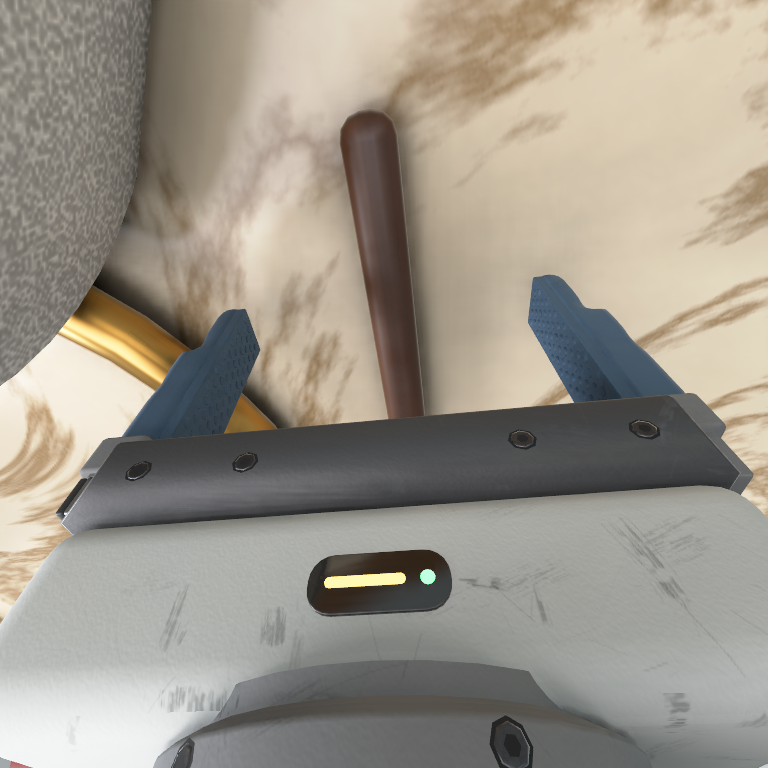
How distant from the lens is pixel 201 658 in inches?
1.91

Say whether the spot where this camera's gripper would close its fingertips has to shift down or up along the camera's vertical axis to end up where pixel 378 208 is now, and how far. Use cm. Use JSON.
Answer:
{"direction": "up", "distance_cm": 3.5}

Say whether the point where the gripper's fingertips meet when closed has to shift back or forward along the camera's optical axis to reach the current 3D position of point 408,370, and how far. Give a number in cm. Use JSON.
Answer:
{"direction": "forward", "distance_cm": 2.8}

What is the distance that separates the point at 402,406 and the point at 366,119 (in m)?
0.122

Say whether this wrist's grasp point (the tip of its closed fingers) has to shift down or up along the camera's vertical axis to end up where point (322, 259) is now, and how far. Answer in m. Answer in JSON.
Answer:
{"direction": "up", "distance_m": 0.027}

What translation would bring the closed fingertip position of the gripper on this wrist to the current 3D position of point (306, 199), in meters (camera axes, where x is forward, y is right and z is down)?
(0.000, -0.033, -0.046)

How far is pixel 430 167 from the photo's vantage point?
6.08 inches

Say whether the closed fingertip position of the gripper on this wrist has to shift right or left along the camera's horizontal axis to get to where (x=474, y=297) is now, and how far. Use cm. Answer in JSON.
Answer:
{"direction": "right", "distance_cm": 4.0}

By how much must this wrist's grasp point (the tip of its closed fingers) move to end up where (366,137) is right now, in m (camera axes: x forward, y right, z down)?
(-0.030, -0.008, -0.053)

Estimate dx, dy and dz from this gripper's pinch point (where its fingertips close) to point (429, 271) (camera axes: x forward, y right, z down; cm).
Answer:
(1.8, 1.9, -2.3)

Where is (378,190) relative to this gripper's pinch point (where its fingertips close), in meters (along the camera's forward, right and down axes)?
(-0.021, -0.004, -0.040)

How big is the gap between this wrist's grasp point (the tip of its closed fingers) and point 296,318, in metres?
0.055

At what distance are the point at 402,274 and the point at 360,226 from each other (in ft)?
0.081

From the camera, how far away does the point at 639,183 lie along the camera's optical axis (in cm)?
15.8

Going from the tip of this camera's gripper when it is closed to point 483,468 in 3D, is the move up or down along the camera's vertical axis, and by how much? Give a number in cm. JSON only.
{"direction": "down", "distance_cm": 4.2}

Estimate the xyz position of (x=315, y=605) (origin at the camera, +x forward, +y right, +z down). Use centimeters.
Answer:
(5.1, -0.9, 2.8)

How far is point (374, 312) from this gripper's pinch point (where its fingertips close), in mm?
13

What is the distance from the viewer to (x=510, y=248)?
0.174 metres

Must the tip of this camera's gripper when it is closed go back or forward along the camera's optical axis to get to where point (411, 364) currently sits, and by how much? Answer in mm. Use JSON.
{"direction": "forward", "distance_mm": 26}

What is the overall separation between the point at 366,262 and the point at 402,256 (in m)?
0.014
